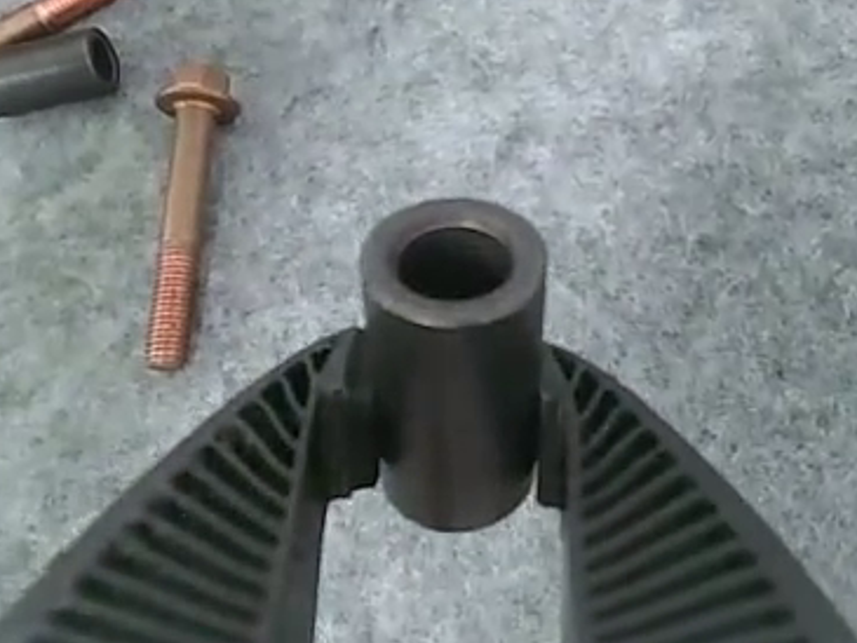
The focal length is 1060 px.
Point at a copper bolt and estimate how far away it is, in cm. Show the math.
Location: (200, 102)
Edges: (187, 359), (198, 63)
Span in pixels = √((198 - 187)² + (359 - 63)²) = 296 px
True span ≈ 7.3 cm
Distance from the camera = focal length × true span / span in pixels = 1060 × 7.3 / 296 = 26.1 cm
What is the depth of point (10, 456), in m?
0.248
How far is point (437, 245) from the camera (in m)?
0.107
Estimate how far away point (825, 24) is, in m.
0.256
